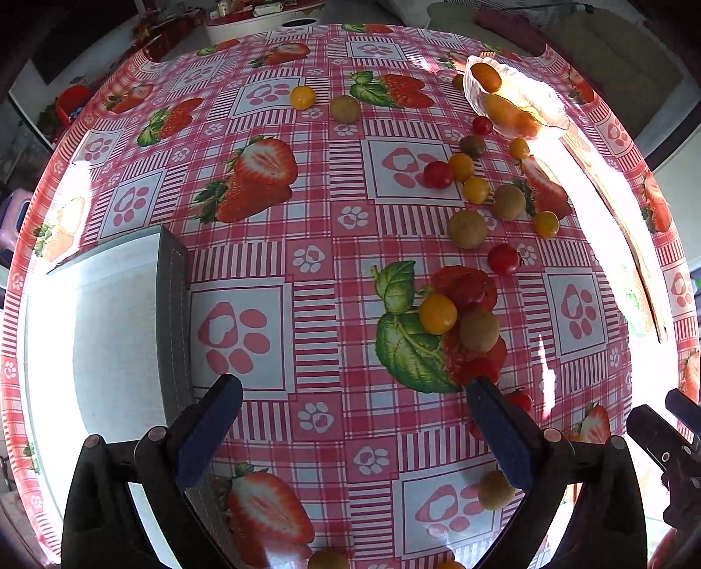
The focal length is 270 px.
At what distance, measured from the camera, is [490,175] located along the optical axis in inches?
7.47

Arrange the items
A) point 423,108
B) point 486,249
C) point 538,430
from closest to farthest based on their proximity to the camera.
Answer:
point 538,430 < point 486,249 < point 423,108

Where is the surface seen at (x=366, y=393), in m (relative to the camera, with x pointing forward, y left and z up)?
(0.144, -0.007, -0.052)

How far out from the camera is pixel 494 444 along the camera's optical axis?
3.04 inches

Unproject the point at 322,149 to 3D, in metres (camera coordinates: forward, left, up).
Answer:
(0.189, 0.024, 0.118)

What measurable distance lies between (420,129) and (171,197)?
0.221 m

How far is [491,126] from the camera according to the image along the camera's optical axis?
19.1cm

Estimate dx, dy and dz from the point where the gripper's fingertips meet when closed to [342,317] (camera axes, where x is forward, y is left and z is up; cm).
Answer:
(2.4, 0.6, 2.4)

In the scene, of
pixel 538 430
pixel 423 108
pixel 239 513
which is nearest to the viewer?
pixel 538 430

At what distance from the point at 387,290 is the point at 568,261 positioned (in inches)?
6.35

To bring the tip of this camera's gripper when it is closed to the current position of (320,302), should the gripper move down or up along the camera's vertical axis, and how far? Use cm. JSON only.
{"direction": "up", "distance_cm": 3.3}

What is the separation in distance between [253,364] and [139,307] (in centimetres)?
9.8

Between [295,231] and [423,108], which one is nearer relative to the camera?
[295,231]

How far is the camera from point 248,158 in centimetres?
18.4

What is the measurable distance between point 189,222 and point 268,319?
0.334ft

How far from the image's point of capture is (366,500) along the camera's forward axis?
127 millimetres

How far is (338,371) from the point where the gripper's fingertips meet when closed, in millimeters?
19

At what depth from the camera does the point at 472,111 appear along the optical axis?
21.5 centimetres

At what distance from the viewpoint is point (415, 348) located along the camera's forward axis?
151 millimetres

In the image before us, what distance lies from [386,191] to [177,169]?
0.606 ft

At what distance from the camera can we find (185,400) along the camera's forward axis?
12.4 centimetres

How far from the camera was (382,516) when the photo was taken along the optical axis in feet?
0.406

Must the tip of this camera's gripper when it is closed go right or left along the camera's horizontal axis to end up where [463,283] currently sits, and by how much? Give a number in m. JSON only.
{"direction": "right", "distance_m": 0.064}

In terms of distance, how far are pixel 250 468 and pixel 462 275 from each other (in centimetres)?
17.9

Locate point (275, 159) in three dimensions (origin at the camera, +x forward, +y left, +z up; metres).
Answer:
(0.185, 0.061, 0.110)

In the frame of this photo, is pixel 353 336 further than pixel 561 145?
No

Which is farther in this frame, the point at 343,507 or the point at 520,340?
the point at 520,340
